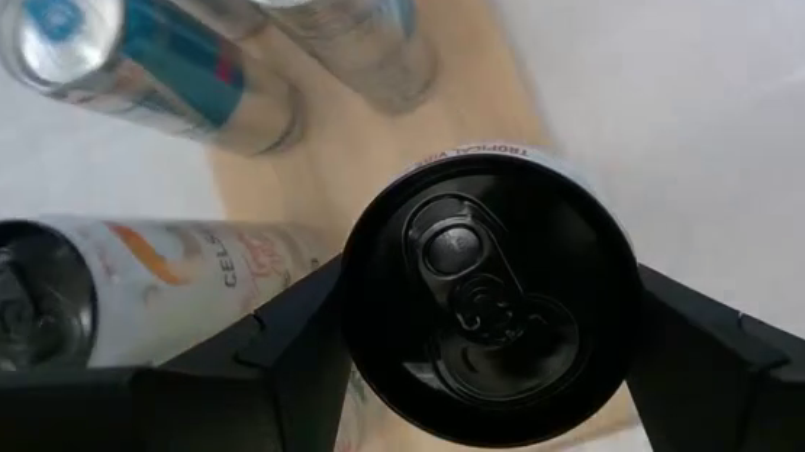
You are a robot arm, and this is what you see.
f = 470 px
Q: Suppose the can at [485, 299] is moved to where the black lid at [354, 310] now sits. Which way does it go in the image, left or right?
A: left
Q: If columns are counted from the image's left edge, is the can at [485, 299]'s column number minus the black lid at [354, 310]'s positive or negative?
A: positive
